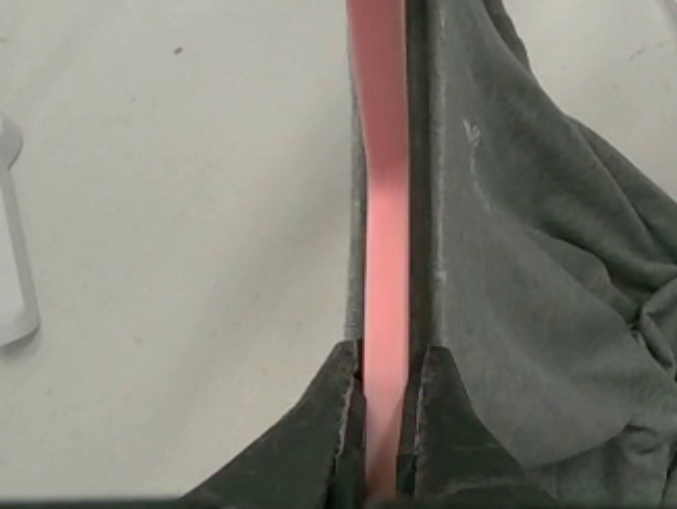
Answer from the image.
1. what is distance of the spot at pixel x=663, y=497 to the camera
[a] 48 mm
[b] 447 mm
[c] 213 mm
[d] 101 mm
b
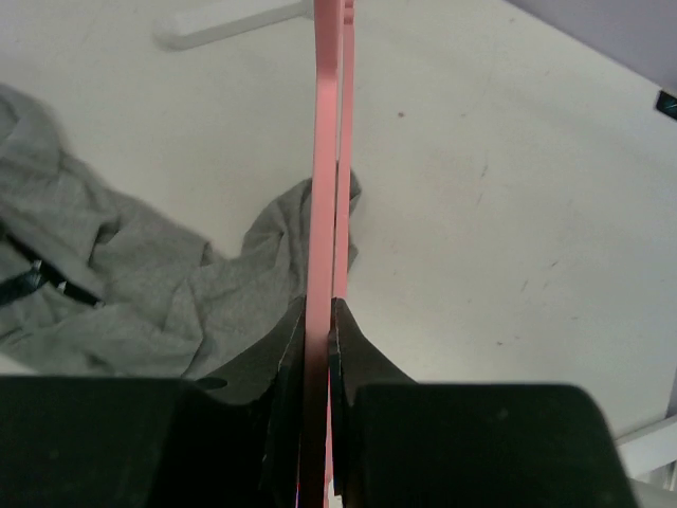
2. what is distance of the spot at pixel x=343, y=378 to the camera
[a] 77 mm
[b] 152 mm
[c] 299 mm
a
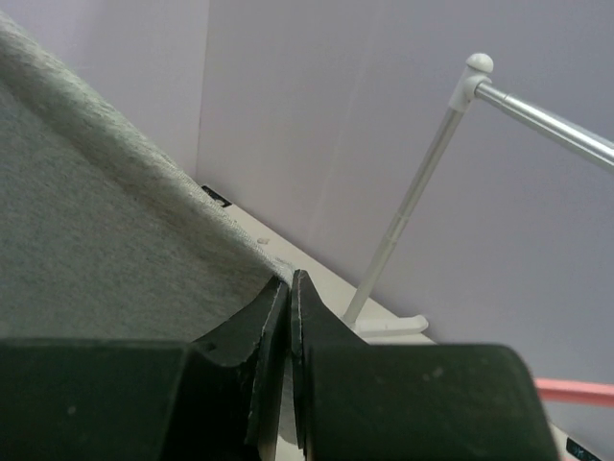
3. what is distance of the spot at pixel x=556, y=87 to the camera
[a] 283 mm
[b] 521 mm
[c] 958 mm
b
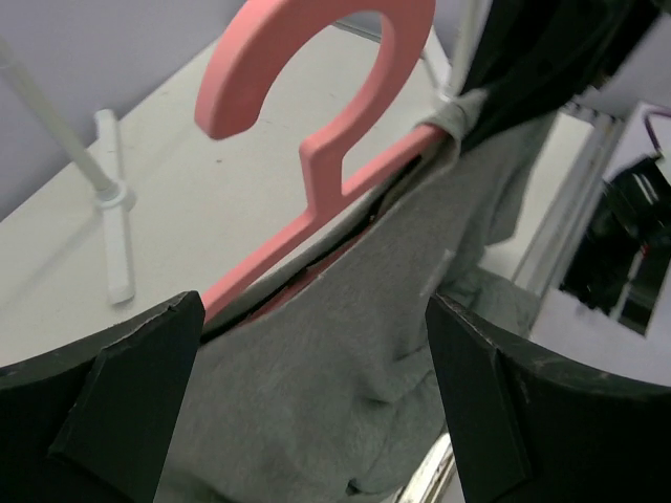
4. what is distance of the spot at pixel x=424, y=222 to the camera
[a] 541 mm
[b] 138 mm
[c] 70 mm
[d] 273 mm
d
